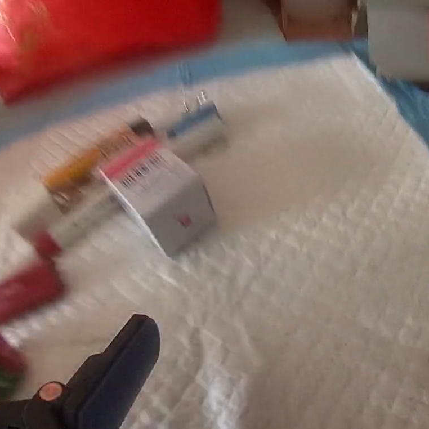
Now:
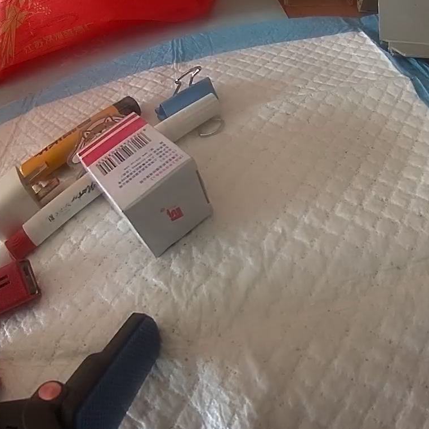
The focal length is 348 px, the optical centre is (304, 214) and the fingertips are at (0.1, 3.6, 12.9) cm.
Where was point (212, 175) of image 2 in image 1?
[217, 189]
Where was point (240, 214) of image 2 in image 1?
[240, 222]
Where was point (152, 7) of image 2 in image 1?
[160, 32]
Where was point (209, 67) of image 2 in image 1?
[213, 91]
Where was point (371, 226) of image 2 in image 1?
[353, 231]
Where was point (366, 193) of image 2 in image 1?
[350, 203]
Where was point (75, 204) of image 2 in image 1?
[96, 212]
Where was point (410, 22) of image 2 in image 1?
[396, 46]
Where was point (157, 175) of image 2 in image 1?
[170, 188]
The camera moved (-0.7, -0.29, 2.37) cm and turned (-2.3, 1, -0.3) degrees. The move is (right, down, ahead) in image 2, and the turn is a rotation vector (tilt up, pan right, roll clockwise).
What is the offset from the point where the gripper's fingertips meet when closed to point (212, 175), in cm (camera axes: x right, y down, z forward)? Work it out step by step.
Same point in image 1: (217, 189)
Lens distortion: small
Corrected for the turn = (217, 189) rotated by (2.3, -1, 0.3) degrees = (210, 174)
Disparity in x = 210 - 212 = -2 px, too small to triangulate
Depth by eye ≈ 15.4 cm
Right of the camera = (x - centre x) · depth / focal length = (212 - 304) · 15.4 / 348 = -4.1 cm
Down from the camera = (y - centre y) · depth / focal length = (175 - 214) · 15.4 / 348 = -1.7 cm
From the fingertips = (right, down, depth) - fingertips = (-4.1, -1.7, 15.4) - (0.1, 3.6, 12.9) = (-4.2, -5.3, 2.5) cm
Between the fingers? no
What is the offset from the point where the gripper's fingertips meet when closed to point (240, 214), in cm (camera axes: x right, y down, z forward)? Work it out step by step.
Same point in image 1: (240, 222)
Lens distortion: small
Corrected for the turn = (240, 222) rotated by (2.3, -1, 0.3) degrees = (234, 208)
Disparity in x = 234 - 240 = -6 px, too small to triangulate
Depth by eye ≈ 14.1 cm
Right of the camera = (x - centre x) · depth / focal length = (240 - 304) · 14.1 / 348 = -2.6 cm
Down from the camera = (y - centre y) · depth / focal length = (214 - 214) · 14.1 / 348 = 0.0 cm
From the fingertips = (right, down, depth) - fingertips = (-2.6, 0.0, 14.1) - (0.1, 3.6, 12.9) = (-2.7, -3.6, 1.2) cm
Between the fingers? no
